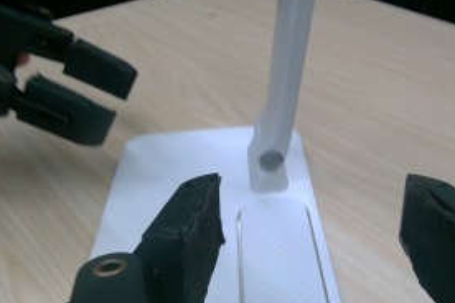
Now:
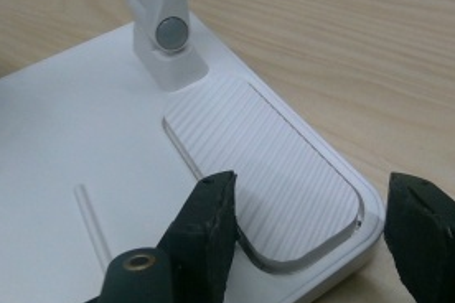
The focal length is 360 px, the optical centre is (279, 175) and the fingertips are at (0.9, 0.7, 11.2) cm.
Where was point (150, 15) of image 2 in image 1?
[263, 143]
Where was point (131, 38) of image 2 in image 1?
[248, 142]
